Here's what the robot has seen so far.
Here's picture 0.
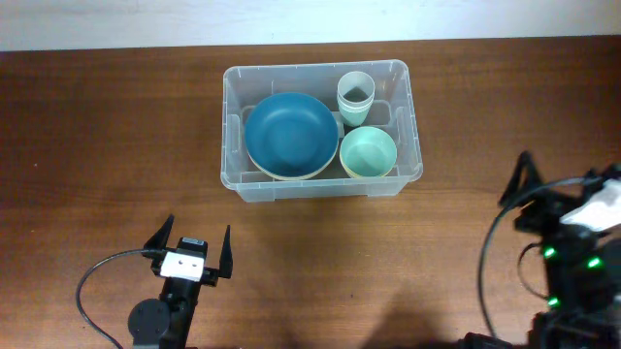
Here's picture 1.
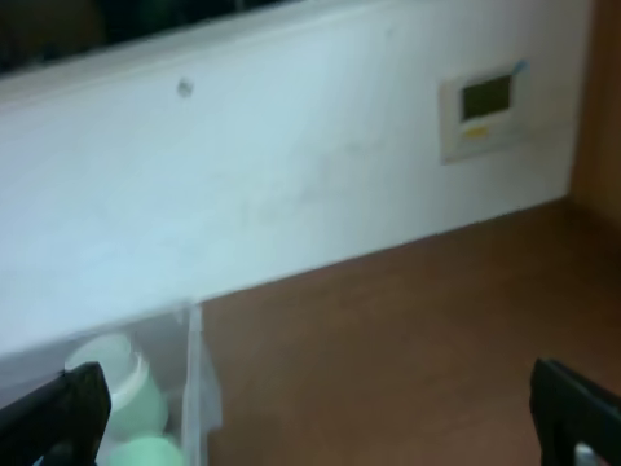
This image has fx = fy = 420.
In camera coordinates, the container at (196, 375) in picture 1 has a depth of 397 mm.
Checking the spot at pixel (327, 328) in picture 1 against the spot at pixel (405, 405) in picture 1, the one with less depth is the spot at pixel (405, 405) in picture 1.
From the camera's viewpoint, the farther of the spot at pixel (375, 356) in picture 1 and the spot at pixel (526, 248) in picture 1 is the spot at pixel (526, 248) in picture 1.
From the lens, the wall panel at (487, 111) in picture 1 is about 617 mm away.
